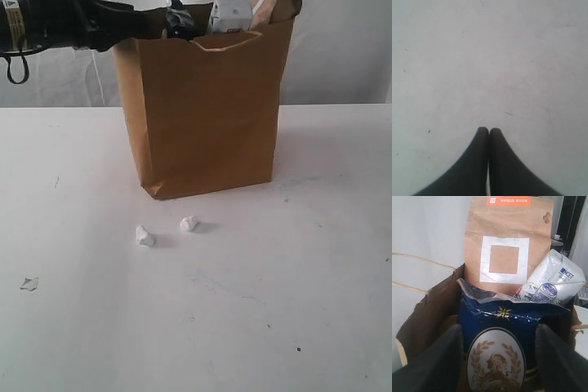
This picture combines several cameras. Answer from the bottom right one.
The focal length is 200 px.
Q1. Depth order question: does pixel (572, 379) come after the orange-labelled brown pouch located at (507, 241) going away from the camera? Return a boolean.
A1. False

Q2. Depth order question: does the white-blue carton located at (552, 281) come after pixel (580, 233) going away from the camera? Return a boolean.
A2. False

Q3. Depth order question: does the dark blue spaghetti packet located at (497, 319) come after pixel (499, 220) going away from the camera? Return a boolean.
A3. False

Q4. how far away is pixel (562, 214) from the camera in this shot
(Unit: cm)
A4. 257.4cm.

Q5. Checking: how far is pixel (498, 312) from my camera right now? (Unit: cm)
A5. 16.8cm.

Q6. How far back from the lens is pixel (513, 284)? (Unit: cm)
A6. 27.1cm.

